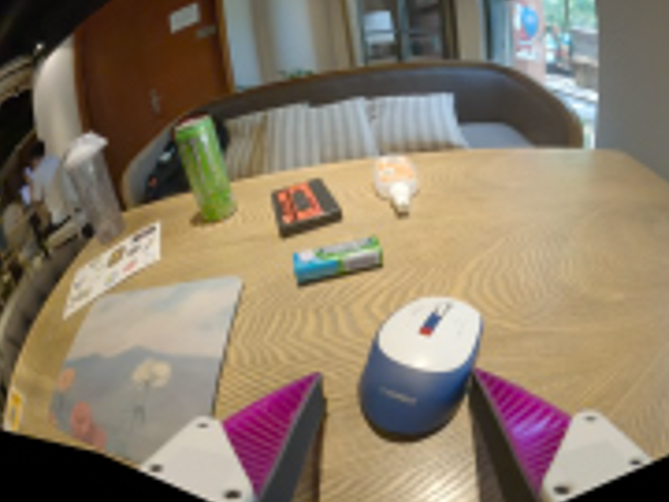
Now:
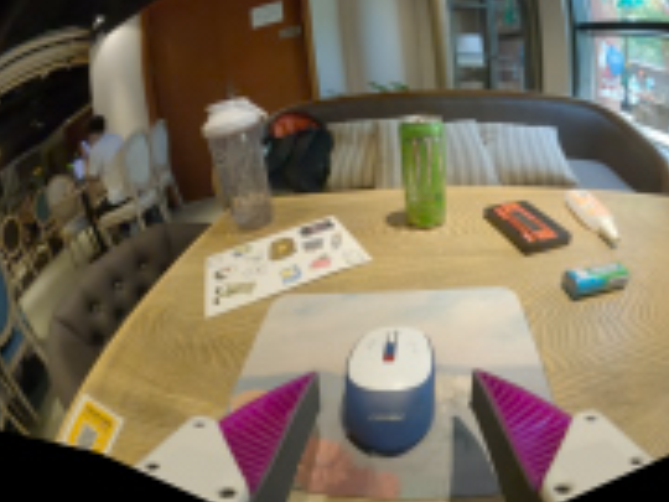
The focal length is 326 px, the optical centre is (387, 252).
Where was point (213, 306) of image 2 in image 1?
[68, 310]
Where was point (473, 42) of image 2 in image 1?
[382, 19]
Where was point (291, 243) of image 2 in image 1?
[123, 250]
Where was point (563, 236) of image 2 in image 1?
[332, 212]
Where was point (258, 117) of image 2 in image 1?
[96, 146]
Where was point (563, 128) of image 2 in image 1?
[459, 93]
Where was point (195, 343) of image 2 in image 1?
[55, 339]
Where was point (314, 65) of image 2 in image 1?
[228, 61]
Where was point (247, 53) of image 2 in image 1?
[167, 58]
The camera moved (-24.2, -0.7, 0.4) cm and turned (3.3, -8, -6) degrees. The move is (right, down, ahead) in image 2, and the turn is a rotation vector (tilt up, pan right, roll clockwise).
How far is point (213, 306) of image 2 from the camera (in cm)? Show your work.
Match in image 1: (68, 310)
Lens distortion: too large to triangulate
Estimated depth ≈ 34.9 cm
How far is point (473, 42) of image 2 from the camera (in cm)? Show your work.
Match in image 1: (382, 19)
Lens distortion: too large to triangulate
Estimated depth ≈ 204.6 cm
